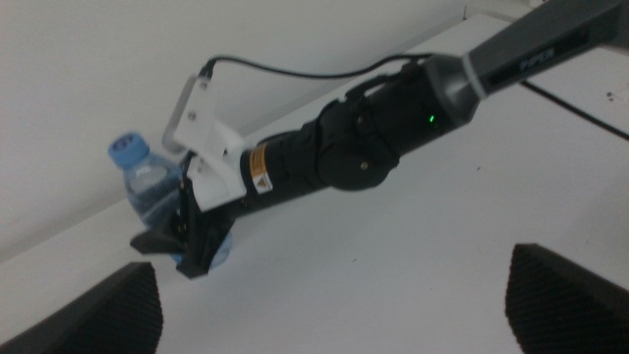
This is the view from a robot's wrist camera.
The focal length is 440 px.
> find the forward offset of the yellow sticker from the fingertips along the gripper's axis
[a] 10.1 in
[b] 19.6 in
[a]
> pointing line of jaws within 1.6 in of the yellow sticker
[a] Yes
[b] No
[b]
